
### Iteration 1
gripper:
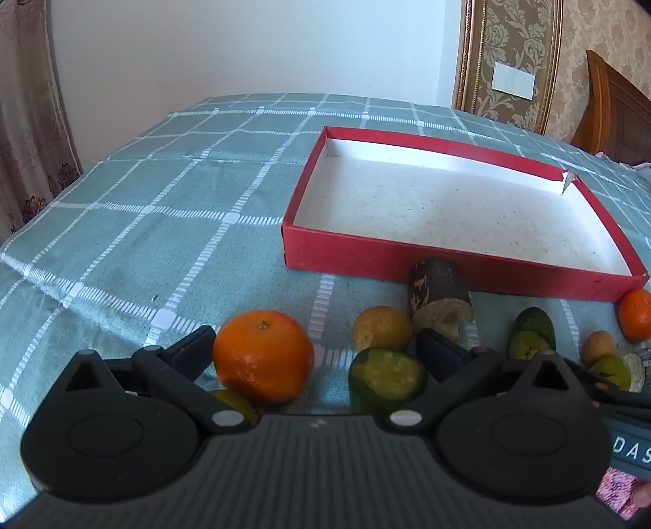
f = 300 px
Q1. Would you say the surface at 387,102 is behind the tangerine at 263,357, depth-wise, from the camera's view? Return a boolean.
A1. True

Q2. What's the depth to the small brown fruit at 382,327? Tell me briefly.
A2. 13.4 cm.


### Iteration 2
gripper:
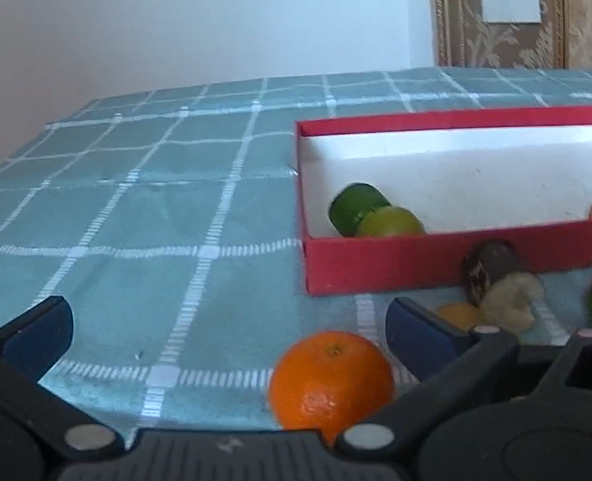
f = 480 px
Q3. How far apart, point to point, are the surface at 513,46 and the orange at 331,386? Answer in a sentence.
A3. It comes to 102.2 cm.

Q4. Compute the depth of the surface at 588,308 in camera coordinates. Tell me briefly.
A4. 20.8 cm from the camera.

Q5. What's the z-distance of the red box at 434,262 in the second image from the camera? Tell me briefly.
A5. Looks like 22.6 cm.

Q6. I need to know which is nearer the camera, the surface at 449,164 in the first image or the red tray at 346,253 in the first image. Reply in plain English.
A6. The red tray at 346,253 in the first image, I think.


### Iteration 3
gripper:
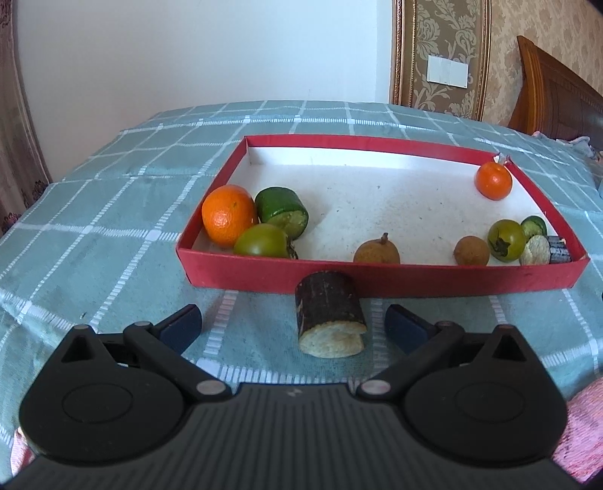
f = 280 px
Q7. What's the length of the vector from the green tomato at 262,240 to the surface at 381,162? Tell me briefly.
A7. Approximately 19.5 cm.


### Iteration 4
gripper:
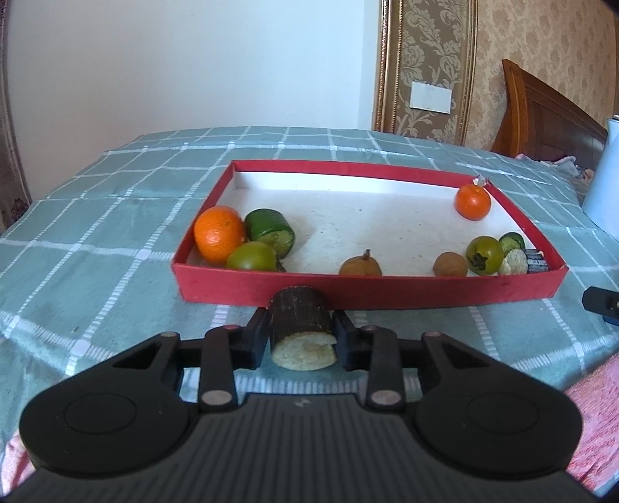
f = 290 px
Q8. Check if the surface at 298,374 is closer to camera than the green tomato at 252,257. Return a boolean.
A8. True

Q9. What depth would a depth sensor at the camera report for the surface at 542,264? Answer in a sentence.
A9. It's 17.5 cm away.

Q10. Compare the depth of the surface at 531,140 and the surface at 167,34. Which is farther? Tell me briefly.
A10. The surface at 531,140, by depth.

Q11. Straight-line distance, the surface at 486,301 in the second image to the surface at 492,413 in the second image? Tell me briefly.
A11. About 13.6 cm, straight-line.

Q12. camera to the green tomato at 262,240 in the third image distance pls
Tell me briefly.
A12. 16.0 cm or so.

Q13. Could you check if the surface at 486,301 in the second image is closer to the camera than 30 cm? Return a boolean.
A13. True

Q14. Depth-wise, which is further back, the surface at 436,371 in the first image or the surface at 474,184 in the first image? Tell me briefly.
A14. Farther: the surface at 474,184 in the first image

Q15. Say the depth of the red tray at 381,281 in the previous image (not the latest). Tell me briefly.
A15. Estimated at 14.9 cm.

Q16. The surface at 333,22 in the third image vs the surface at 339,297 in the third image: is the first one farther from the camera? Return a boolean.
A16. True

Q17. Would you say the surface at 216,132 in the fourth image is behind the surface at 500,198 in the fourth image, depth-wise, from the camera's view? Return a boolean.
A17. True

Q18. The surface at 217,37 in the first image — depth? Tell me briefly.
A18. Close to 63.0 cm.

